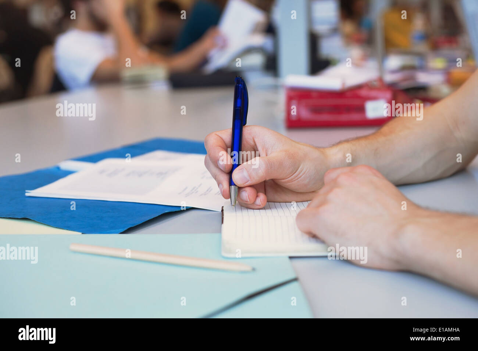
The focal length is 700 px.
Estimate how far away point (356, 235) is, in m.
0.611
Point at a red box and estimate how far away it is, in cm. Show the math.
Location: (339, 105)
Edge pixels: (285, 110), (406, 98)
Size in the image = sqrt((406 - 285)^2 + (110 - 98)^2) = 122 px
Actual size: about 20.6 cm
Distance from the camera = focal length * actual size / size in the image = 700 * 20.6 / 122 = 118.2 cm
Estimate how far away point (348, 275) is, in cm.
59.6
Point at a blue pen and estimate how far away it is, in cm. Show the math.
Location: (237, 131)
Edge pixels: (232, 205), (241, 77)
Size in the image = sqrt((241 - 232)^2 + (205 - 77)^2) = 128 px
Actual size: about 13.2 cm
Distance from the camera = focal length * actual size / size in the image = 700 * 13.2 / 128 = 72.2 cm
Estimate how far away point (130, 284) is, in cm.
58.3
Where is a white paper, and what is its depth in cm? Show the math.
Location: (141, 182)
Edge pixels: (27, 191), (214, 181)
Size in the image = sqrt((214 - 27)^2 + (191 - 181)^2) = 187 px
Actual size: about 22.1 cm
Distance from the camera = focal length * actual size / size in the image = 700 * 22.1 / 187 = 82.7 cm
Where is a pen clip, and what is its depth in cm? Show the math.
Location: (245, 103)
Edge pixels: (243, 79), (245, 125)
Size in the image = sqrt((245 - 243)^2 + (125 - 79)^2) = 46 px
Actual size: about 5.0 cm
Distance from the camera = focal length * actual size / size in the image = 700 * 5.0 / 46 = 76.1 cm
